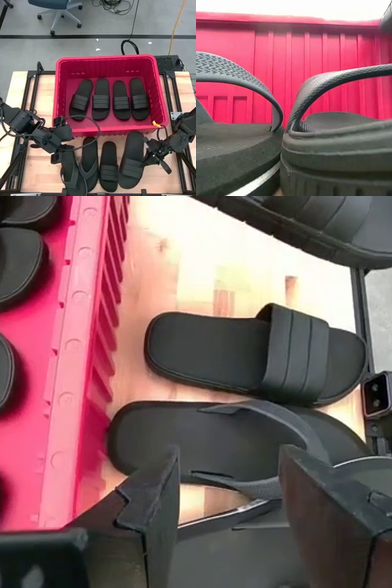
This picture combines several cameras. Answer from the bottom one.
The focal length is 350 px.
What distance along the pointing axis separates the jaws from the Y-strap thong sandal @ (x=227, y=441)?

244 mm.

